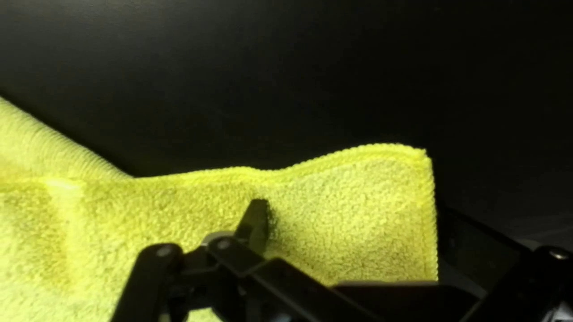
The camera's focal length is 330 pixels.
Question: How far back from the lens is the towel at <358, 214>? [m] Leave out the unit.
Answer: 0.148

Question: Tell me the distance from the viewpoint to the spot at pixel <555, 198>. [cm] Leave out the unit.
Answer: 14.5

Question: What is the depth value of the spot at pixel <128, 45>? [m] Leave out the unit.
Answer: 0.145

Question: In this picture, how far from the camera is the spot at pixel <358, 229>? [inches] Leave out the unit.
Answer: 5.9

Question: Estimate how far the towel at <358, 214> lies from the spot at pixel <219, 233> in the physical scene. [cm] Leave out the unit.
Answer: 6.6

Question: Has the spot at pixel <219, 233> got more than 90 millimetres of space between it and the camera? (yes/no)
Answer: Yes

